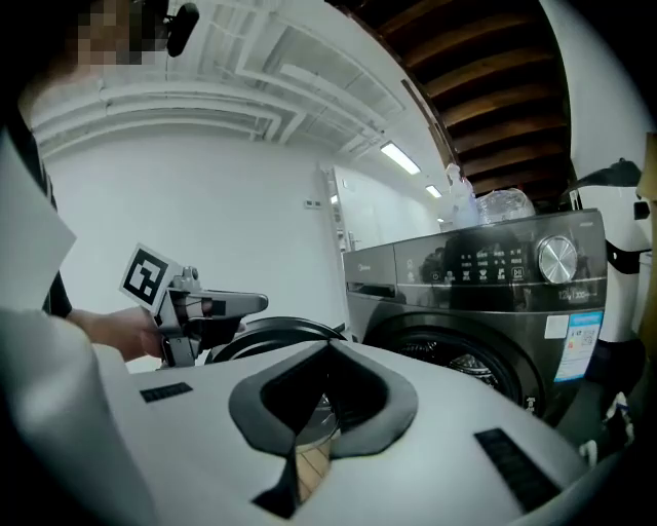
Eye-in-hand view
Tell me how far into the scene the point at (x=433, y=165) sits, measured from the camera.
248.3 cm, roughly.
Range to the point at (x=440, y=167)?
I'd estimate 250.4 cm.
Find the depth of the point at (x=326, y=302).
The camera is 166.1 cm from the point at (x=326, y=302).
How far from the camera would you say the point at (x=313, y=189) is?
It's roughly 167.4 cm from the lens.
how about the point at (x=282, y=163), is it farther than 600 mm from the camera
Yes.
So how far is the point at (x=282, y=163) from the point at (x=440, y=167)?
Approximately 315.8 cm.
